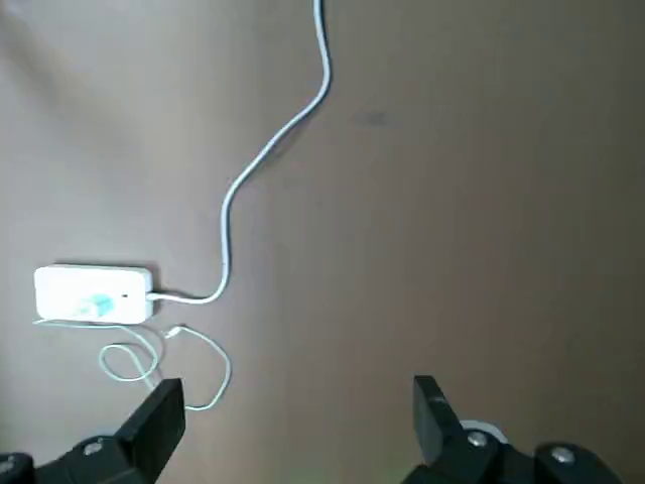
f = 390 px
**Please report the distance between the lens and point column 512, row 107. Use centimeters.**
58.2 cm

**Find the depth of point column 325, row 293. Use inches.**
25.2 in

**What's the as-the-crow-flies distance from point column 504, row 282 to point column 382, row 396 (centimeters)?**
27.5 cm

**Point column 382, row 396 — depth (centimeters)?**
65.8 cm

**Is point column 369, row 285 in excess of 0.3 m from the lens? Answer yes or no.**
yes

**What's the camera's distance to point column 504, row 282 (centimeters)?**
61.9 cm

